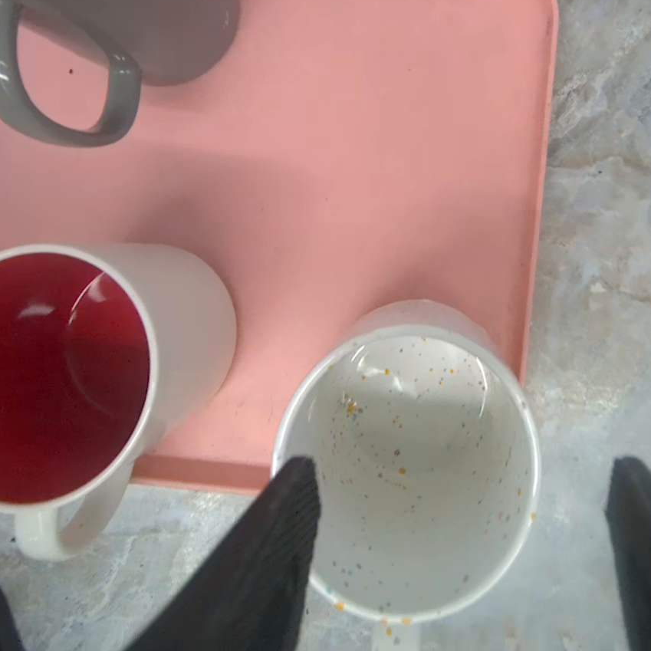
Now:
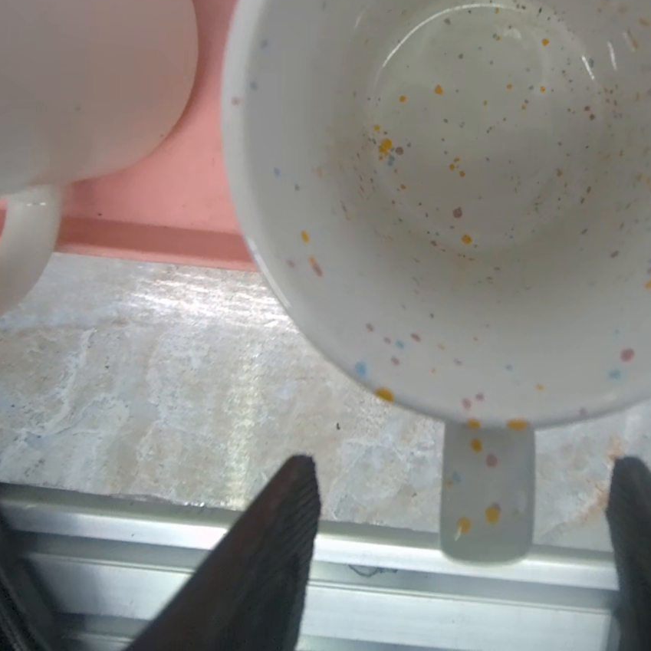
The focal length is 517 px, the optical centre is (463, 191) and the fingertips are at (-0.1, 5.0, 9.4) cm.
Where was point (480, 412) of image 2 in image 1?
[387, 614]
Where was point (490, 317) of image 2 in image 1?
[405, 545]
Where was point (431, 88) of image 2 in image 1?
[382, 370]
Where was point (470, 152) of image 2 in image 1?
[406, 411]
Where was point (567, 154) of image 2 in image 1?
[468, 413]
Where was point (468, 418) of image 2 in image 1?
[381, 617]
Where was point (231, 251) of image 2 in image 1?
[243, 481]
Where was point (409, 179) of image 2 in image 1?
[365, 429]
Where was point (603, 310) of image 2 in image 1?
[464, 545]
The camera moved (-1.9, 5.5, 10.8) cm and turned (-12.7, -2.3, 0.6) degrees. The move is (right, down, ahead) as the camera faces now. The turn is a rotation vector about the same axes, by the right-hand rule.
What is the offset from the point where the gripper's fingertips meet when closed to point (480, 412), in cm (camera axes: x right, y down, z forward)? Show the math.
Match in image 1: (387, 614)
Lens distortion: small
Corrected for the turn = (387, 614) rotated by (12.7, 2.3, -0.6) degrees = (420, 449)
Disparity in x = 420 - 480 = -60 px
Pixels from centre = 420 - 463 = -43 px
Depth = (focal length * move right - pixels from centre * move ahead) / disparity = (517 * (-1.9) - (-43) * 10.8) / (-60) = (-982.3 - (-464.4)) / (-60) = -517.9 / (-60) = 8.6 cm
Right of the camera ~ 0.3 cm
Down from the camera ~ 3.5 cm
Offset = (right, down, depth) - fingertips = (0.3, 3.5, 8.6) - (-0.1, 5.0, 9.4) = (0.4, -1.5, -0.8) cm
Would closing now pinch that exact spot? maybe
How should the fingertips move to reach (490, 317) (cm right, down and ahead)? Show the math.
Match in image 1: (405, 545)
Lens distortion: small, but non-square pixels can throw off triangulation
Depth ~ 11.5 cm
Right of the camera ~ 0.6 cm
Down from the camera ~ 2.6 cm
Offset = (right, down, depth) - fingertips = (0.6, 2.6, 11.5) - (-0.1, 5.0, 9.4) = (0.7, -2.4, 2.1) cm
Would closing now pinch that exact spot? no
